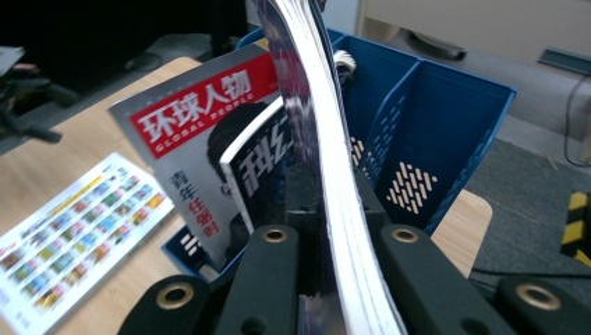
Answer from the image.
How far does the camera sit from the red-titled magazine, in millimeters?
Answer:
319
